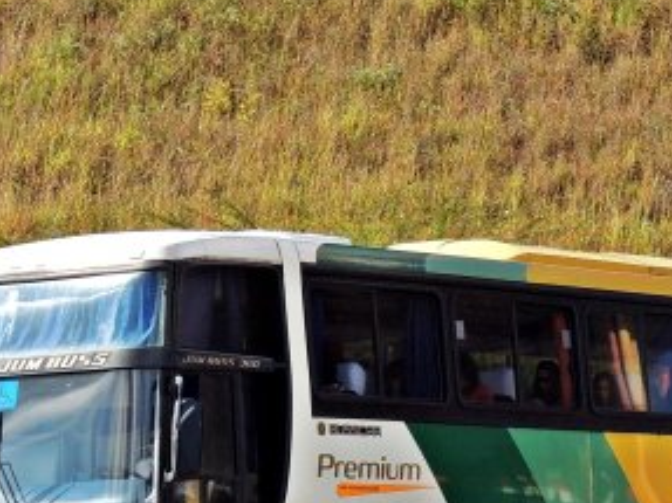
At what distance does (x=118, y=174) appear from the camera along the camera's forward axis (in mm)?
44717

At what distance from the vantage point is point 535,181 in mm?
44089

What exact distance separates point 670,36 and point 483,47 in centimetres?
321

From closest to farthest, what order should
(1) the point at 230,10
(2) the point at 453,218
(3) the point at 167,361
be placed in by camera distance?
(3) the point at 167,361 → (2) the point at 453,218 → (1) the point at 230,10

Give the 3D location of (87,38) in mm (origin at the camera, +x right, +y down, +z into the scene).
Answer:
(-4254, -3655, 49960)

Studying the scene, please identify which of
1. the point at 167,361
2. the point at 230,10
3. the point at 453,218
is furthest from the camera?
the point at 230,10

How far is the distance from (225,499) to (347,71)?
2948 centimetres

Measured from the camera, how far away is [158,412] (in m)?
19.0

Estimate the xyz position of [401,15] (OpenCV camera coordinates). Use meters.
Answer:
(1.13, -4.08, 49.95)

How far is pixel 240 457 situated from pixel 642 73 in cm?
2949

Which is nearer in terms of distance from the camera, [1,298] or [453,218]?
[1,298]

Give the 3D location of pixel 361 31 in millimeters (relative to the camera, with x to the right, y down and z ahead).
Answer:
(444, -3780, 49786)

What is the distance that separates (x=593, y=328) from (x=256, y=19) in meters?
28.4

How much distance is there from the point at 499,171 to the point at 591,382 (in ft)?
75.1

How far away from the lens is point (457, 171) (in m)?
44.6

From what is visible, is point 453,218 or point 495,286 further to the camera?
point 453,218

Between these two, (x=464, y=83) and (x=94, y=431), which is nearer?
(x=94, y=431)

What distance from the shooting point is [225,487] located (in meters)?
19.2

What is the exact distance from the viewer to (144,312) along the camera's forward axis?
63.2ft

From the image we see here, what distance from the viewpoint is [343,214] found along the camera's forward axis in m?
41.6

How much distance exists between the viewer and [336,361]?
20.0m

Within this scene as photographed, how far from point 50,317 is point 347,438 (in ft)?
7.19

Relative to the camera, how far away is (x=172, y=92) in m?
48.2
